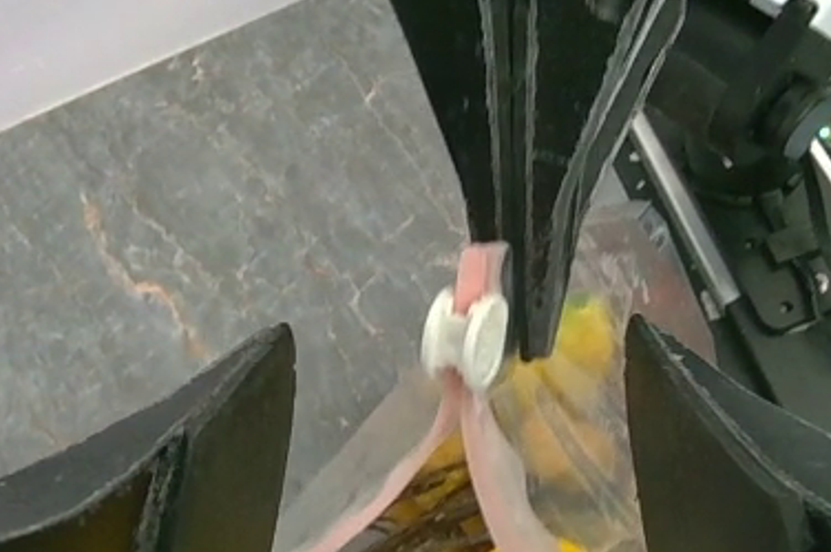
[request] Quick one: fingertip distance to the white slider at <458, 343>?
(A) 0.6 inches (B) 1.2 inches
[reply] A
